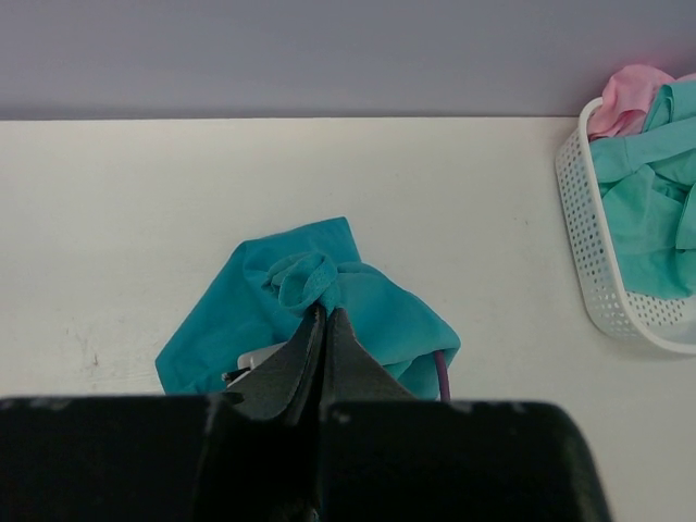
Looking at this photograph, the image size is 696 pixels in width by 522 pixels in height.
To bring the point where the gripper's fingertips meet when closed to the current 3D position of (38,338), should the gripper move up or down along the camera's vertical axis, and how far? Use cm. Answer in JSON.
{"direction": "down", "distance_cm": 5.5}

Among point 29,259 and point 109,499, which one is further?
point 29,259

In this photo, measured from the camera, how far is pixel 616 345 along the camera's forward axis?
57.8cm

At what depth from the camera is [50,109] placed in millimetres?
478

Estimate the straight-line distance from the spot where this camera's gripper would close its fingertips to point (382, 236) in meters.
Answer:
0.400

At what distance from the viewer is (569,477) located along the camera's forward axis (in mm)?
29

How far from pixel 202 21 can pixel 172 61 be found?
65 mm

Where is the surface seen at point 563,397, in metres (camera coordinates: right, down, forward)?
(0.277, 0.167, 0.538)

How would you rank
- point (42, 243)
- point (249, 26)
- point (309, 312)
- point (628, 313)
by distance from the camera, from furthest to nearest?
point (628, 313) > point (42, 243) > point (249, 26) > point (309, 312)

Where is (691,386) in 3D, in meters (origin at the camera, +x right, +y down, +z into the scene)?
(0.481, 0.168, 0.588)

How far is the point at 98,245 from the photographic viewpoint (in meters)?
0.459

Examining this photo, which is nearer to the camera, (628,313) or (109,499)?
(109,499)

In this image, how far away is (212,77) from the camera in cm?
47.3

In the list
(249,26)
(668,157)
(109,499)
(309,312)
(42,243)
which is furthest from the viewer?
(668,157)

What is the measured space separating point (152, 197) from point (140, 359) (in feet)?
0.598

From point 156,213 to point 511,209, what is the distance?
0.465 metres

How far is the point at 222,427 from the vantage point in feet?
0.115

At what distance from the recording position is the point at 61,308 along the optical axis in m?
0.433

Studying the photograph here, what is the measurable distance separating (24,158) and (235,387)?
0.530m

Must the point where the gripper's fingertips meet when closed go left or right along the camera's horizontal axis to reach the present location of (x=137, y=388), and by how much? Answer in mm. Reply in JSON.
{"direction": "left", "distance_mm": 205}

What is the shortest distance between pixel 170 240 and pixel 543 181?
1.713 feet

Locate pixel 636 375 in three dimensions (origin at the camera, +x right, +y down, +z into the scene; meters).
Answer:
(0.394, 0.149, 0.573)

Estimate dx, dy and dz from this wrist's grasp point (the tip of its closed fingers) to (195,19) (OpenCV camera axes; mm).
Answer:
(-135, -246, 244)

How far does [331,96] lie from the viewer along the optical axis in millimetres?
539

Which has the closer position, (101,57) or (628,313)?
(101,57)

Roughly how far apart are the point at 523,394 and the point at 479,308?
11.8 centimetres

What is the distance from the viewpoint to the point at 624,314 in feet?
1.652
